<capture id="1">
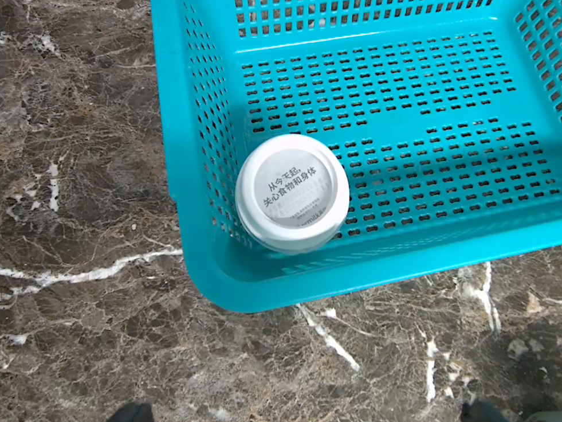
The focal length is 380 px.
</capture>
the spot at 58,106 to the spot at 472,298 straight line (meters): 0.374
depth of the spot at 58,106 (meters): 0.343
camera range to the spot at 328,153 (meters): 0.241
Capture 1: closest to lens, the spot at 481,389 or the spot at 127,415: spot at 127,415
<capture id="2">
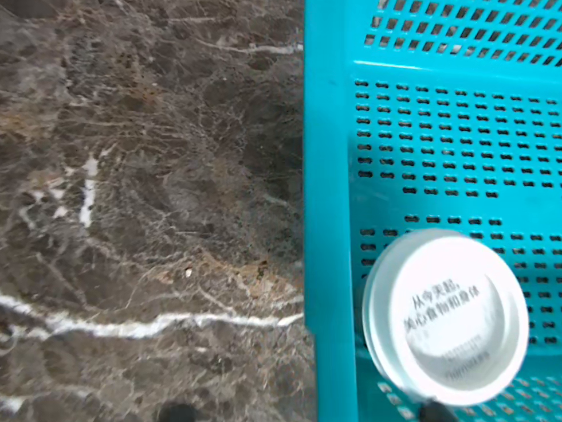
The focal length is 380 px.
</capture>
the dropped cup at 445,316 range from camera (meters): 0.165
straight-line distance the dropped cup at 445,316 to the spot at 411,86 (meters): 0.165
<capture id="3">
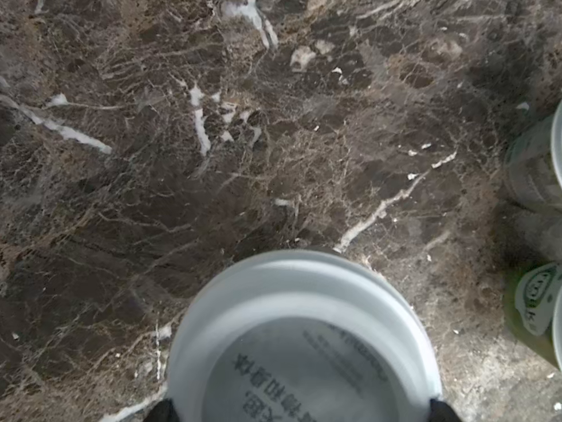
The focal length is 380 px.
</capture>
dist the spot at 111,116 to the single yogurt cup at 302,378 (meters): 0.192
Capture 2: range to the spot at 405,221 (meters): 0.247
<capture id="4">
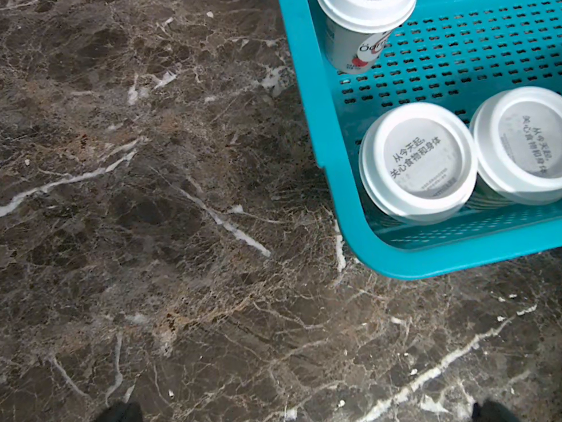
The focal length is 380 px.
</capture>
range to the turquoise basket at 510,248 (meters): 0.184
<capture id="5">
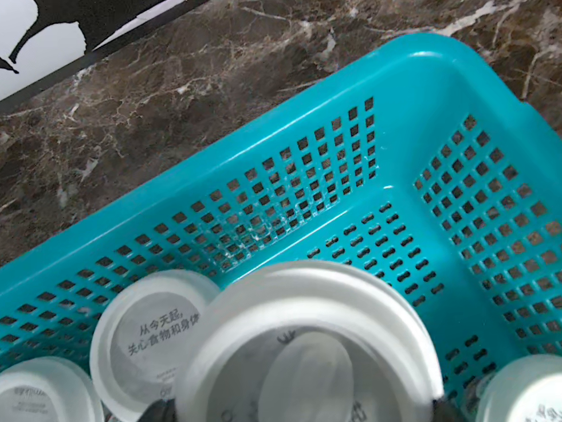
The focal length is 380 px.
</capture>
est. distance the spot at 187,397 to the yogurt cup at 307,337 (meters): 0.031
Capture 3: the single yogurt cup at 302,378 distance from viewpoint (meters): 0.095
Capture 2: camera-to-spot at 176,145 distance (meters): 0.244
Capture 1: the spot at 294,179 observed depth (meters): 0.246
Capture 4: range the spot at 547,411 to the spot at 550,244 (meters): 0.146
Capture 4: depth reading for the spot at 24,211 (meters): 0.300
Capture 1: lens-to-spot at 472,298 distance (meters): 0.294
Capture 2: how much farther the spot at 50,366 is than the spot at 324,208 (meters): 0.076
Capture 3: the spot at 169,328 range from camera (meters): 0.222
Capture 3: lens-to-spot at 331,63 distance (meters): 0.229
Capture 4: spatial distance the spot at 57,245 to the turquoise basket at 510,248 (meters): 0.296
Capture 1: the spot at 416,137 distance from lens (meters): 0.334
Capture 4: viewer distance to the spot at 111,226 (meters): 0.296
